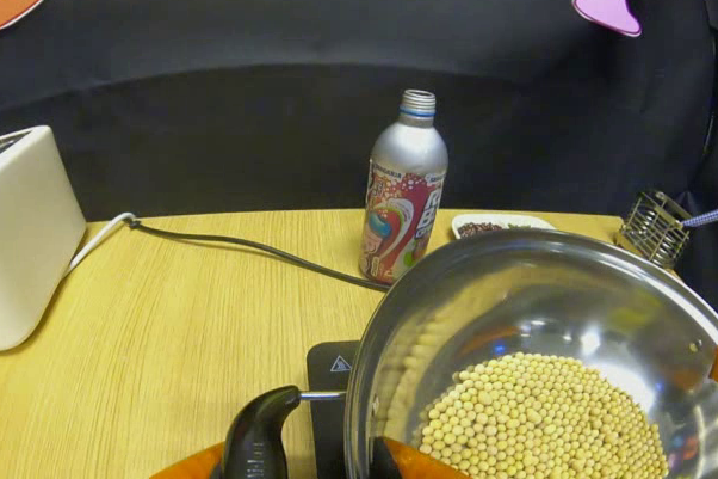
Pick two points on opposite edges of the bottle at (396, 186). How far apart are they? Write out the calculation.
True size ≈ 5.6 cm
Edges: (367, 183), (441, 192)
Apparent size = √((441 - 367)² + (192 - 183)²) = 75 px
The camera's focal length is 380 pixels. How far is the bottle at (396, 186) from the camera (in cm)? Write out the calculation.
Depth = focal length × true size / apparent size = 380 × 5.6 / 75 = 28.4 cm
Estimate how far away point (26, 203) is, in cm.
26.4
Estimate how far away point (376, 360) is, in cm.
14.3
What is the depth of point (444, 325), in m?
0.193
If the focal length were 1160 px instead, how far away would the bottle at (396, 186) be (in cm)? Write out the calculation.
Depth = focal length × true size / apparent size = 1160 × 5.6 / 75 = 86.6 cm
